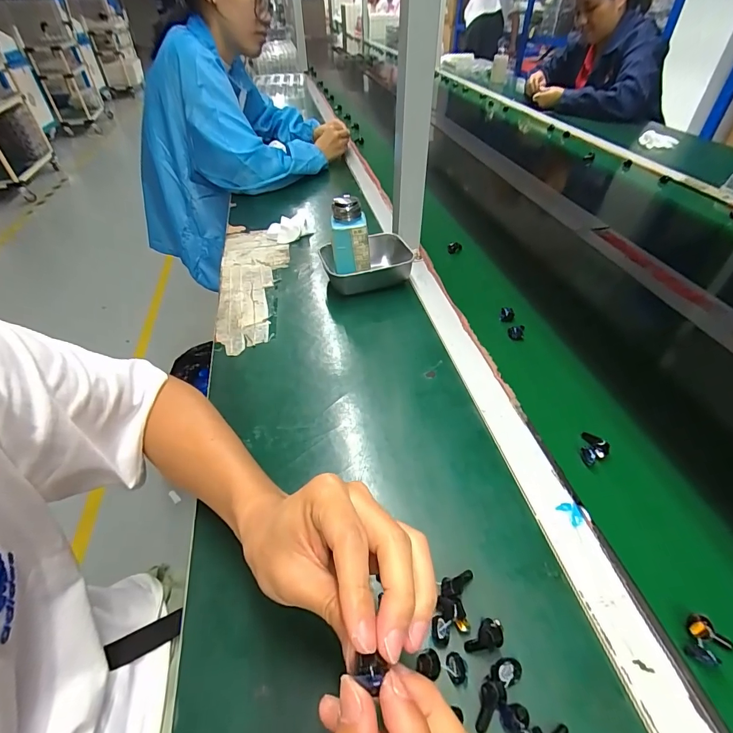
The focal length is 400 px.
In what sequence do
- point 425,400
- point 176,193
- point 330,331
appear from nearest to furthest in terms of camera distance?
point 425,400 → point 330,331 → point 176,193

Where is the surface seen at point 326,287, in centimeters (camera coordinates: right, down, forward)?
(-6.3, -12.6, 63.2)

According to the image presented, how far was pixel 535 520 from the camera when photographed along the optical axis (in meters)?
0.346

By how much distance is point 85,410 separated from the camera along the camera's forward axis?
322 millimetres

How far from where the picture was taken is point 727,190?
86.6 cm

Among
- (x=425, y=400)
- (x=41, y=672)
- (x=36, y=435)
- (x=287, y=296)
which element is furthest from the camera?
(x=287, y=296)

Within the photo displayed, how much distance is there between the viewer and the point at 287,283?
642mm

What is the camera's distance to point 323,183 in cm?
94.9

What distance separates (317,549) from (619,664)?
232 millimetres

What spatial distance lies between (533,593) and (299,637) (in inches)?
7.11

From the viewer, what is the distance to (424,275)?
649 millimetres

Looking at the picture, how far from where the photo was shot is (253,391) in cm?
47.9

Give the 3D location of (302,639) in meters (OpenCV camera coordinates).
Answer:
(-0.047, 0.200, 0.290)

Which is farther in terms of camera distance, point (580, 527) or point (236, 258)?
point (236, 258)

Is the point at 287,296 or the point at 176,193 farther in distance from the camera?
the point at 176,193

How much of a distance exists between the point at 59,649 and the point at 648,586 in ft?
1.663

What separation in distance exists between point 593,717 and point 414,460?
0.711 feet

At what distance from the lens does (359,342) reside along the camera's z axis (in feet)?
1.804

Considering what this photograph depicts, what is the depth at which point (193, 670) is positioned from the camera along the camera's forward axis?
280mm

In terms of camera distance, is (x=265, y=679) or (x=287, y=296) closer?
(x=265, y=679)

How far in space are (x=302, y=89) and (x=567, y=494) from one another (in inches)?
79.69

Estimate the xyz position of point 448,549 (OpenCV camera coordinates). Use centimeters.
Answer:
(6.9, 15.3, 33.2)

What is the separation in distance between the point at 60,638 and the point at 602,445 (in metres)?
0.499
